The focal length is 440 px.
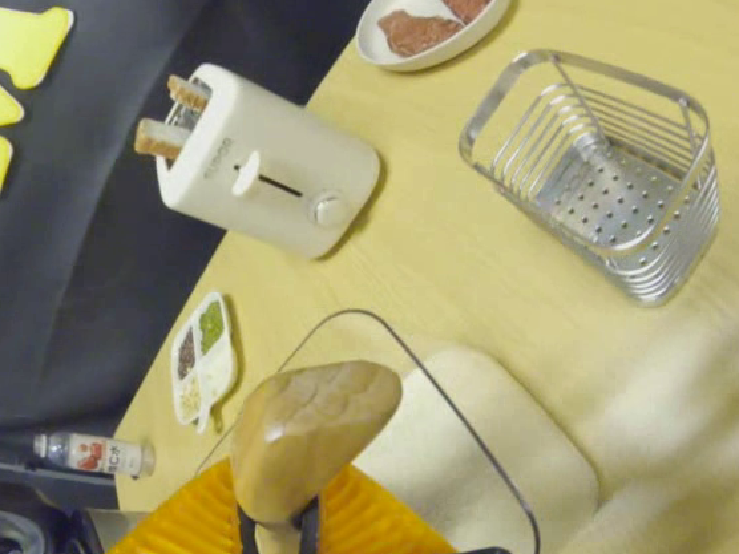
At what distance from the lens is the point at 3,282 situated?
54.2cm

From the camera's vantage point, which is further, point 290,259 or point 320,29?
point 320,29

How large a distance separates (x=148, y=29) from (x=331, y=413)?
671 millimetres

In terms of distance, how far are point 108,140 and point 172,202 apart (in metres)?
0.381

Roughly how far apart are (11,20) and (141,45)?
233 mm

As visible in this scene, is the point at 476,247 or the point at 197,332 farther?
the point at 197,332

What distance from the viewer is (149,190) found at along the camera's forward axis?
24.09 inches

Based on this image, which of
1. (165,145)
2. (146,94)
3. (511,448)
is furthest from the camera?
(146,94)

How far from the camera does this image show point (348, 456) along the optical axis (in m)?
0.090

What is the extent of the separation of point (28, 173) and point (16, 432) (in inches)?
26.42

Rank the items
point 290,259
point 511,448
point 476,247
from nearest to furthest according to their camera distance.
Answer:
1. point 511,448
2. point 476,247
3. point 290,259

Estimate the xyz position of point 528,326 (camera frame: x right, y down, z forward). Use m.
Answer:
(0.096, 0.032, 0.241)

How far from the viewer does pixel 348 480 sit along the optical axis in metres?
0.116

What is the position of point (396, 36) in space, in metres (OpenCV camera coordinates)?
(0.046, -0.290, 0.394)

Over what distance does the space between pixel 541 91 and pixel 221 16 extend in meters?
0.511

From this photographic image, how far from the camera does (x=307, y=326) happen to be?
0.394 metres

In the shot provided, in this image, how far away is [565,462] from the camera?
18.6 centimetres

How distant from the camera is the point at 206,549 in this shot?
0.074 m

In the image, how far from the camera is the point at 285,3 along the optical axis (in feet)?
1.773

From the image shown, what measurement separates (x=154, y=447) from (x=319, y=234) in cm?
49.0

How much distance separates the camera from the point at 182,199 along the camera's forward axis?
0.978ft

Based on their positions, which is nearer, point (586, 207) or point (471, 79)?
point (586, 207)

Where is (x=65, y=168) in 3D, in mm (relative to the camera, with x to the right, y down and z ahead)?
(-462, -202, 525)
